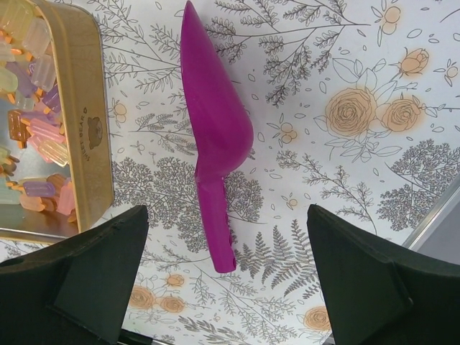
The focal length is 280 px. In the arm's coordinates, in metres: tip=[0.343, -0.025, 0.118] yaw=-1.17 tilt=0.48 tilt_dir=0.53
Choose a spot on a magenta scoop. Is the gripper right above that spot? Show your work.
Magenta scoop: pixel (221, 123)
Spot straight below the gripper: (234, 167)
Gap right in the image ≈ -0.009 m
Gap up in the image ≈ 0.034 m
Image right, in the arm's axes = (cos(yaw), sin(yaw)) = (cos(-1.17), sin(-1.17)) = (0.390, -0.921)
Image up, in the arm's axes = (-sin(yaw), cos(yaw)) = (0.921, 0.390)
Move = gap right · image right + gap up · image up = -0.009 · (0.390, -0.921) + 0.034 · (0.921, 0.390) = (0.028, 0.022) m
Target = tip + move = (0.343, -0.025) + (0.028, 0.022) = (0.371, -0.003) m
Distance to move = √(0.028² + 0.022²) = 0.036 m
Lined up (within 0.02 m)? 0.036 ≥ 0.02, so no
